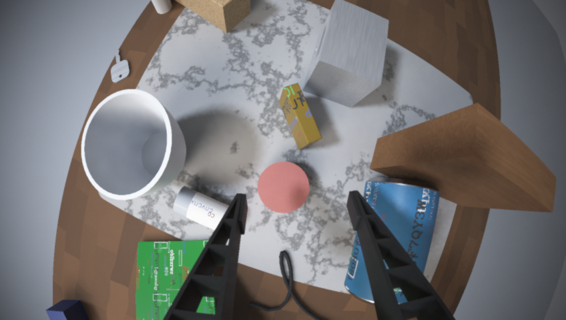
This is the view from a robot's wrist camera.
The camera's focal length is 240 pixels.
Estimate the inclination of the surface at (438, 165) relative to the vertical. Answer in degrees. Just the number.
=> 0
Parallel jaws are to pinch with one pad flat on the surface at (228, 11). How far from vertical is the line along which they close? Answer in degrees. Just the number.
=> 90
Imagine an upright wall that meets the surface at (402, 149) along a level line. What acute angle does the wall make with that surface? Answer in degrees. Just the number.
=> 0
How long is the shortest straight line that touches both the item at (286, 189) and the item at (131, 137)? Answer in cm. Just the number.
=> 7
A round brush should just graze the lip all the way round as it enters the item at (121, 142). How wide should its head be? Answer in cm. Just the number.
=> 7
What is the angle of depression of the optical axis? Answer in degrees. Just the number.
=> 82
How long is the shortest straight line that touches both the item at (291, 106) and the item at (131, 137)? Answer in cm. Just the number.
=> 9
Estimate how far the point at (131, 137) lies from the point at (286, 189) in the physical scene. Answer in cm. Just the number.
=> 15
